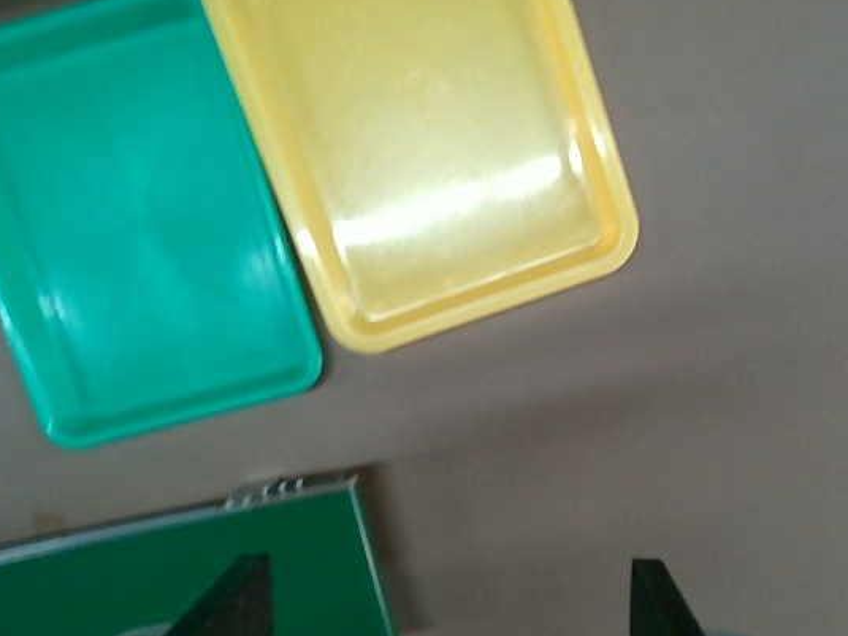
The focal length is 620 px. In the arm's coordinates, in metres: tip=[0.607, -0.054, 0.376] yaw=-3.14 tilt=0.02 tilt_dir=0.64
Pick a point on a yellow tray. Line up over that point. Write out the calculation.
Yellow tray: at (424, 108)
Spot straight below the gripper: (488, 362)
Gap right in the picture ≈ -0.051 m
Gap up in the picture ≈ 0.211 m
Picture right, in the arm's axes = (cos(yaw), sin(yaw)) = (cos(-3.14), sin(-3.14)) = (-1.000, -0.002)
Picture up, in the arm's axes = (-sin(yaw), cos(yaw)) = (0.002, -1.000)
Move = gap right · picture right + gap up · picture up = -0.051 · (-1.000, -0.002) + 0.211 · (0.002, -1.000) = (0.051, -0.211) m
Target = tip + move = (0.607, -0.054) + (0.051, -0.211) = (0.658, -0.265) m
Length of the move = √(0.051² + (-0.211)²) = 0.217 m
Already lined up (within 0.02 m)? 0.217 ≥ 0.02, so no
